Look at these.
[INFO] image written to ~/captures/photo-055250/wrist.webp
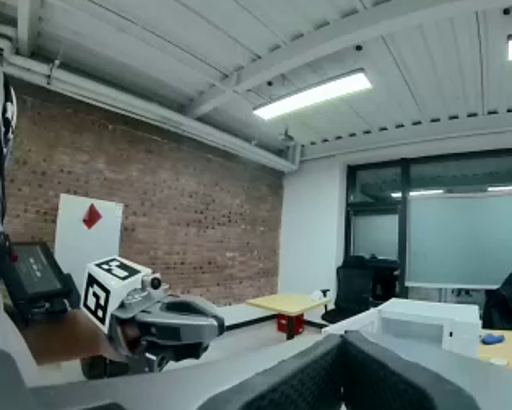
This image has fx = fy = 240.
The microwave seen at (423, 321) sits 0.80 m from the camera.
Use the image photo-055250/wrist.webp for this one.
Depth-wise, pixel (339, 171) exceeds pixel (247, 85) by 1.39 m.
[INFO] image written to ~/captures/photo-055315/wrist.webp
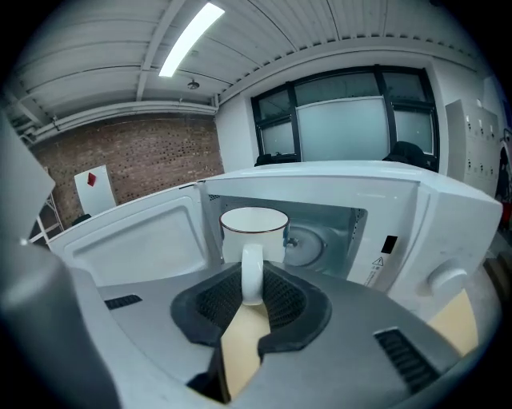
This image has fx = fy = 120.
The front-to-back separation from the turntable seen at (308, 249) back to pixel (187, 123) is 2.14 m.
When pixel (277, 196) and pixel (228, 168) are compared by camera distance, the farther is pixel (228, 168).
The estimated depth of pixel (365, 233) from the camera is 0.10 m.
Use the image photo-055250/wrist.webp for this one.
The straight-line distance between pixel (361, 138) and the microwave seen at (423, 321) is 3.12 m.
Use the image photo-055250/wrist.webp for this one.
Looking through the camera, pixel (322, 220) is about 3.82 m away.
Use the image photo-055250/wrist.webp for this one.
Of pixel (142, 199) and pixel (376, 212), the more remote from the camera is pixel (376, 212).
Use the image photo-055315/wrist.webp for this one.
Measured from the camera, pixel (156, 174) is 2.13 m away.
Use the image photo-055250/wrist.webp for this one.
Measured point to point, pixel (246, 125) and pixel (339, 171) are 1.59 m apart.
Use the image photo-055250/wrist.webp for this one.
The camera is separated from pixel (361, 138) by 3.38 m.
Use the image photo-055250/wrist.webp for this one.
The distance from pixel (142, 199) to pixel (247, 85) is 1.76 m.
